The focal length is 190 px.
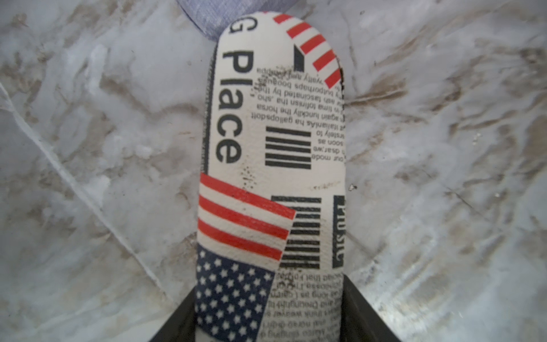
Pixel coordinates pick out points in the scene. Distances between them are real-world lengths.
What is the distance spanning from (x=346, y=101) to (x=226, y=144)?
0.073 m

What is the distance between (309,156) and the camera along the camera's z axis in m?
0.074

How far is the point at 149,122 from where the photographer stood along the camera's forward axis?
4.61 inches

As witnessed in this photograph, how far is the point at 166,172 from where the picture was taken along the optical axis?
11.5 centimetres

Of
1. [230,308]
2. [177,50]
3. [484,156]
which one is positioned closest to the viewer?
[230,308]

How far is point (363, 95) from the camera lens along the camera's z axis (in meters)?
0.103

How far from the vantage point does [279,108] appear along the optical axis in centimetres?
7.4

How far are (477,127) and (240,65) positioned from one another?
119 mm

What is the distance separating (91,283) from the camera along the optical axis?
0.387 ft

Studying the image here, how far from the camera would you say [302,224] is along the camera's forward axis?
71mm

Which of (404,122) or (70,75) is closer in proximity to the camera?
(404,122)

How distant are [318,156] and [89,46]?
162 mm

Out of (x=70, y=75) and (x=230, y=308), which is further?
(x=70, y=75)

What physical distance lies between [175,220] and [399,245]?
0.407 feet

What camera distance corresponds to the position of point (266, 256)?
69 mm

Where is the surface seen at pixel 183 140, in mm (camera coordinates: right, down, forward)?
(-52, -21, 114)

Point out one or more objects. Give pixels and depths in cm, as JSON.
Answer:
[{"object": "flag-print case", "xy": [272, 178], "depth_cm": 7.1}]

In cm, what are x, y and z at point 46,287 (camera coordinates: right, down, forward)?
(-14.3, 6.5, 12.2)
